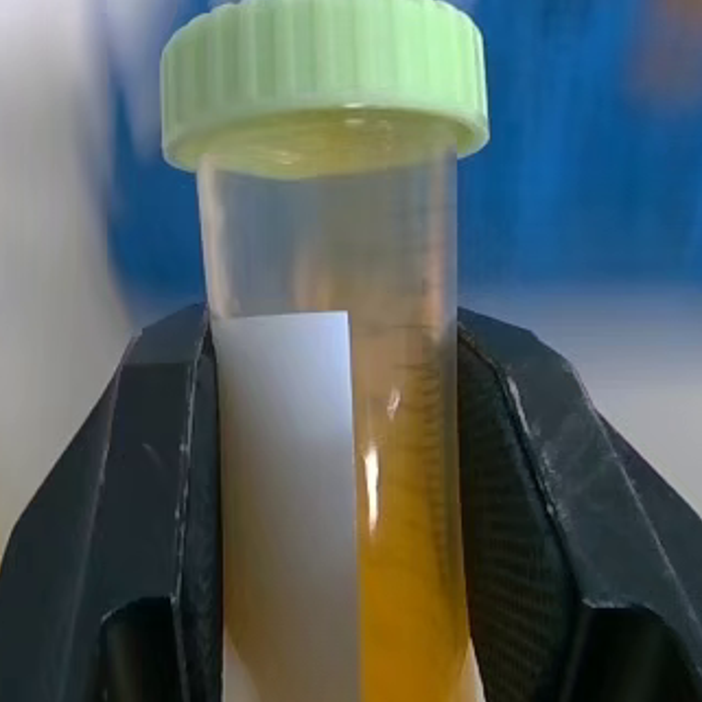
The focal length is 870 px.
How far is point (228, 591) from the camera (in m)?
0.078
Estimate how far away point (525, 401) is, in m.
0.073
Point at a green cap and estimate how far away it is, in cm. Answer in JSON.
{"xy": [287, 51], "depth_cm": 7.8}
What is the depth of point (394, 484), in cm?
7.8
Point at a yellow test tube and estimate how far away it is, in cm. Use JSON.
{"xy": [322, 106], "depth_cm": 7.7}
